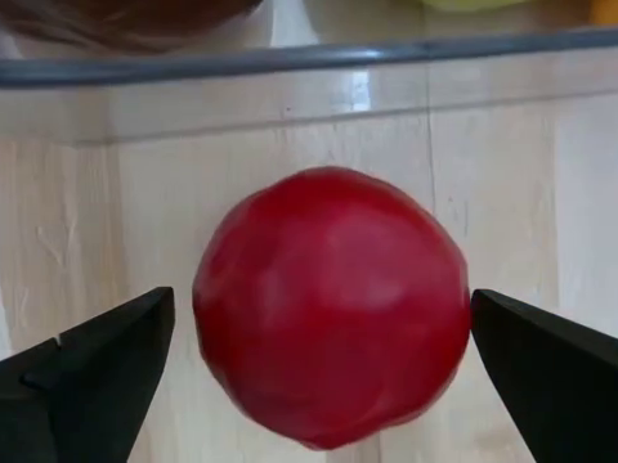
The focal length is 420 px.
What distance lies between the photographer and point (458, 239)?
143 millimetres

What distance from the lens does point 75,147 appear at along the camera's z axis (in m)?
0.121

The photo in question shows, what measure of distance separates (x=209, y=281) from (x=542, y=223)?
0.117 m

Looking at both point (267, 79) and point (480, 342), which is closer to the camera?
point (480, 342)

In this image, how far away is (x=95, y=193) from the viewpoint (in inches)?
4.81

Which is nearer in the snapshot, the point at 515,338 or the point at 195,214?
the point at 515,338

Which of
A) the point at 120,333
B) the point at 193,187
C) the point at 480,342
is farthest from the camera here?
the point at 193,187

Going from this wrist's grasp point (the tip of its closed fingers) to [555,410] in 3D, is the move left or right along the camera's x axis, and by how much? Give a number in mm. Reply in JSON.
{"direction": "right", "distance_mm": 42}

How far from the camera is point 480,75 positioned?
0.454ft

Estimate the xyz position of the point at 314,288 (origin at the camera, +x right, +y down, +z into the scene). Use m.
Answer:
(0.001, 0.011, 0.081)

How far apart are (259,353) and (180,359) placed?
0.058 m

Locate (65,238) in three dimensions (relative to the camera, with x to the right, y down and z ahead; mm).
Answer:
(-74, 2, 122)

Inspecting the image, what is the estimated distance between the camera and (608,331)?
0.157 metres

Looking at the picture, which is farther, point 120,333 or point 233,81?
point 233,81

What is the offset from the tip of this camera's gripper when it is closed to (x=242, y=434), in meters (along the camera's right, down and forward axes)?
(-0.026, 0.049, 0.028)

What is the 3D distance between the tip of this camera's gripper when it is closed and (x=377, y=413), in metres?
0.030

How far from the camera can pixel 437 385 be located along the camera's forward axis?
9.5 centimetres

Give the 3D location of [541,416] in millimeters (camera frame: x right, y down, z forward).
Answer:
(45, 36, 84)

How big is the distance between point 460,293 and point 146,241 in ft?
0.295

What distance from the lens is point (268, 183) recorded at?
131mm

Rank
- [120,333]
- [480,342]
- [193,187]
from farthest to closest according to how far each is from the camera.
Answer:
[193,187] → [480,342] → [120,333]

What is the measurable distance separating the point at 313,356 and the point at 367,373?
0.012 meters

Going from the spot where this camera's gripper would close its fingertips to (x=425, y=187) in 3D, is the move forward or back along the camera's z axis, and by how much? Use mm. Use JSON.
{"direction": "forward", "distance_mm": 29}

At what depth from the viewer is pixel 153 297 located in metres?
0.095

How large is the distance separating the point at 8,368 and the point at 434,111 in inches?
5.10

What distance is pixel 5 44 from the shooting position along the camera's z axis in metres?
0.114

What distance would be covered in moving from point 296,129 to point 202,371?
3.27 inches
